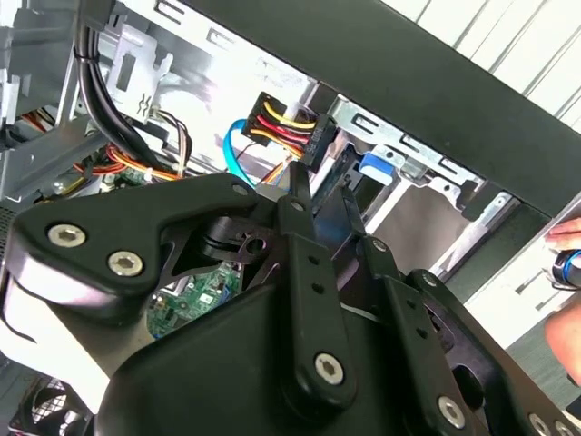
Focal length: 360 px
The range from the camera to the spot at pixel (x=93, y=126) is 28.3 centimetres.
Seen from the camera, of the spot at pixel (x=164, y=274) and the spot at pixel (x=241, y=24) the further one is the spot at pixel (x=241, y=24).
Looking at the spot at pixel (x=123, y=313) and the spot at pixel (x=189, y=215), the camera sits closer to the spot at pixel (x=123, y=313).
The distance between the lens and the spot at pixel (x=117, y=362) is 6.4 centimetres.
